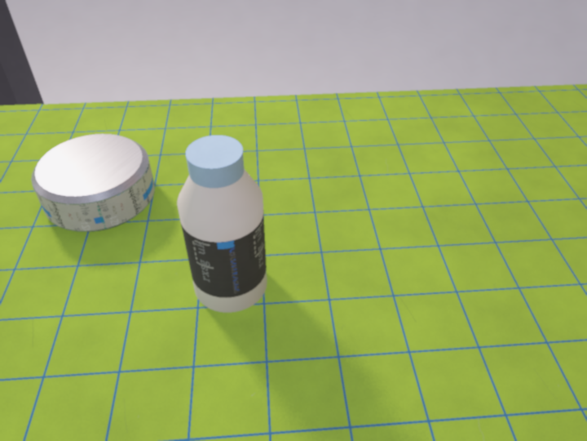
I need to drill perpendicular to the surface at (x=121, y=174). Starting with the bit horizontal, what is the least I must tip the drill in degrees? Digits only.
90
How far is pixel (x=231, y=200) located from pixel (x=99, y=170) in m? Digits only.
0.15
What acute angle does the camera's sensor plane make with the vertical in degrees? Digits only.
43
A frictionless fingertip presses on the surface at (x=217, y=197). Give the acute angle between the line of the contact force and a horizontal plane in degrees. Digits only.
28
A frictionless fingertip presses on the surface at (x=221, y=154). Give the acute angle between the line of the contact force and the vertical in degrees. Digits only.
0
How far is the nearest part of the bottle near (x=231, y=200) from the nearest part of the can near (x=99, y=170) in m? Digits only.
0.07
